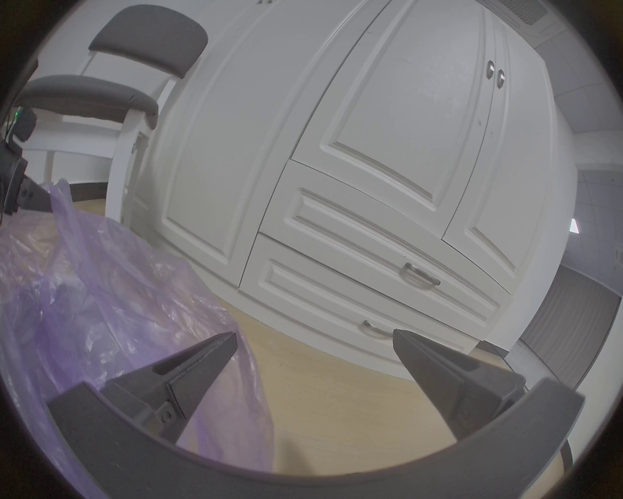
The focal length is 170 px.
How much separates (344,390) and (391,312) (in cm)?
24.9

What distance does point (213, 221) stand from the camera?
0.412 meters

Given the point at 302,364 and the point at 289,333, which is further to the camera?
the point at 289,333

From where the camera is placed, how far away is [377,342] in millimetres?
426

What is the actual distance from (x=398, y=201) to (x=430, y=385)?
353mm

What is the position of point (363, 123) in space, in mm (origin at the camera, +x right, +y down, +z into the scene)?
(112, -275, 306)

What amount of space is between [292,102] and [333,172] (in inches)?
7.84

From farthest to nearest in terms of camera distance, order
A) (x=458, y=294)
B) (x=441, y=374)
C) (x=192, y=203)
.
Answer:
1. (x=192, y=203)
2. (x=458, y=294)
3. (x=441, y=374)

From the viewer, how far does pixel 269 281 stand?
0.429 metres

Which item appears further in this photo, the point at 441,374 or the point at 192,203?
the point at 192,203

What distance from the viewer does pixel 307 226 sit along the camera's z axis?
37.4cm

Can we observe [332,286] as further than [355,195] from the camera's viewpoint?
Yes

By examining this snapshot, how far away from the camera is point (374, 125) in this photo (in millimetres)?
303

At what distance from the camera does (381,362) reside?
45.1cm

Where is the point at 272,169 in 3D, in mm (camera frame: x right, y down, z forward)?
(-90, -182, 357)

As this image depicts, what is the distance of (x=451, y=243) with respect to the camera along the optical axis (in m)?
0.336

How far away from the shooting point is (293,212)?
0.371 meters

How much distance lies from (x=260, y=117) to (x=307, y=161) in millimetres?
168

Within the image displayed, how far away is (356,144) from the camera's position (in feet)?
1.050

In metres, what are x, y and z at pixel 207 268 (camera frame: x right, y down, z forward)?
(-0.317, 0.056, 0.459)

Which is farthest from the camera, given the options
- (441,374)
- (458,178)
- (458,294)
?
(458,294)

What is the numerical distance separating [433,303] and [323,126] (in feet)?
1.651

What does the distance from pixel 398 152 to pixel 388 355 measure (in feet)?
1.798
